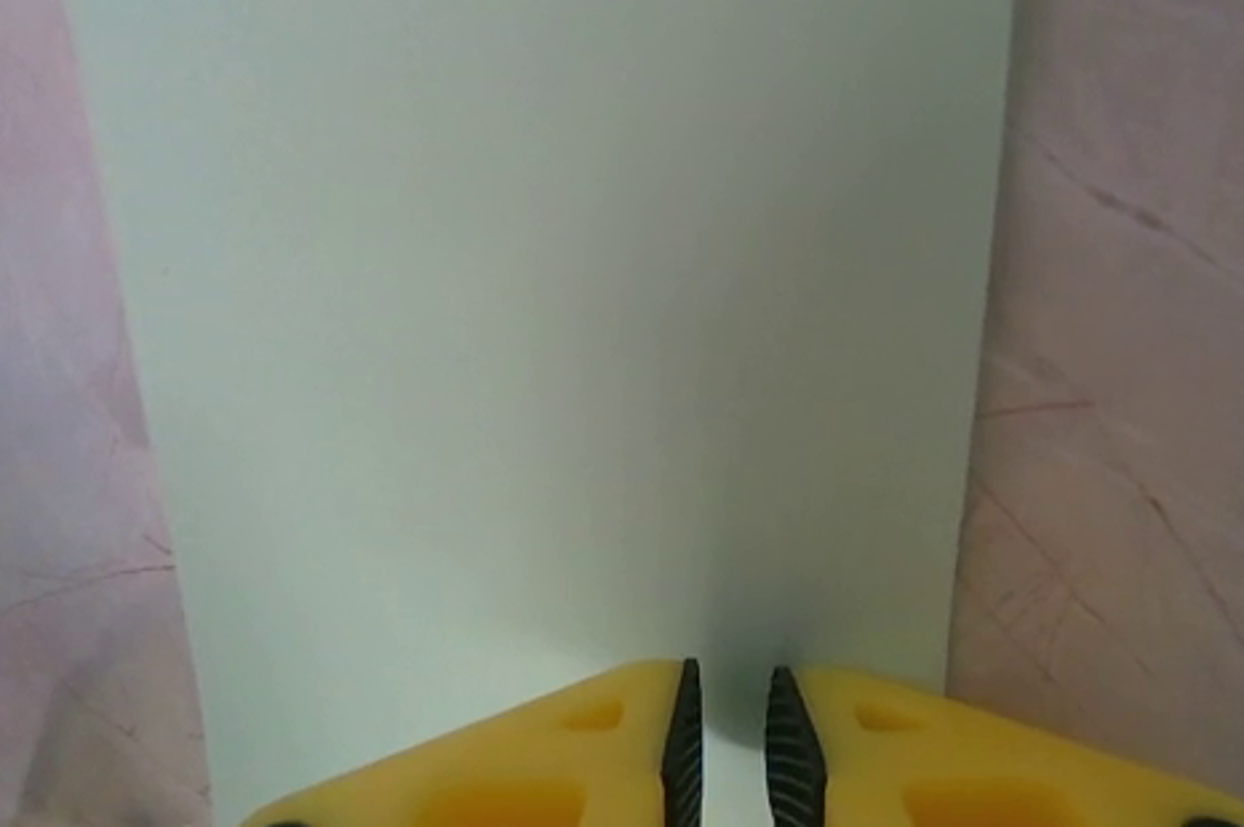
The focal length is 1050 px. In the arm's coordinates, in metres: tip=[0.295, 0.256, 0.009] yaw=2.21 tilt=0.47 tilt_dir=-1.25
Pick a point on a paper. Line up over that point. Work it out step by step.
Paper: at (553, 206)
Where the gripper would land: (748, 704)
Gap right in the image ≈ -0.016 m
Gap up in the image ≈ 0.043 m
Image right, in the arm's axes = (cos(yaw), sin(yaw)) = (cos(2.21), sin(2.21)) = (-0.597, 0.803)
Image up, in the arm's axes = (-sin(yaw), cos(yaw)) = (-0.803, -0.597)
Move = gap right × image right + gap up × image up = -0.016 × (-0.597, 0.803) + 0.043 × (-0.803, -0.597) = (-0.025, -0.039) m
Goal = tip + move = (0.295, 0.256) + (-0.025, -0.039) = (0.270, 0.217) m
Distance to move = √((-0.025)² + (-0.039)²) = 0.046 m
Lined up before the move (within 0.02 m)? 0.046 ≥ 0.02, so no
